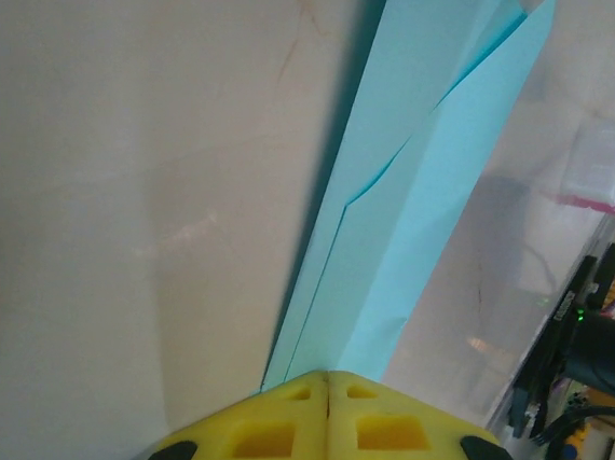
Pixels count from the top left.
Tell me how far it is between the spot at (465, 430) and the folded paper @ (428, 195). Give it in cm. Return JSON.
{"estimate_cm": 5.8}

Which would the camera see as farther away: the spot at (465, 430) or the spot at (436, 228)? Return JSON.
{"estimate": "spot at (436, 228)"}

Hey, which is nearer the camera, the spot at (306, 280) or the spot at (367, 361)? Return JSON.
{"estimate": "spot at (306, 280)"}

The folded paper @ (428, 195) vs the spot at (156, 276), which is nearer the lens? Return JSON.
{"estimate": "spot at (156, 276)"}

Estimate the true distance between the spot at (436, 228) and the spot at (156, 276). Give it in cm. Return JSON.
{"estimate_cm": 8.1}

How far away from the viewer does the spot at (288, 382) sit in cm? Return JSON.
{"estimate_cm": 8.4}

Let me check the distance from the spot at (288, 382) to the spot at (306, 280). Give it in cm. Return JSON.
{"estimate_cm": 2.2}

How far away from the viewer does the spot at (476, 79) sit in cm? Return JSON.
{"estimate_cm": 10.6}

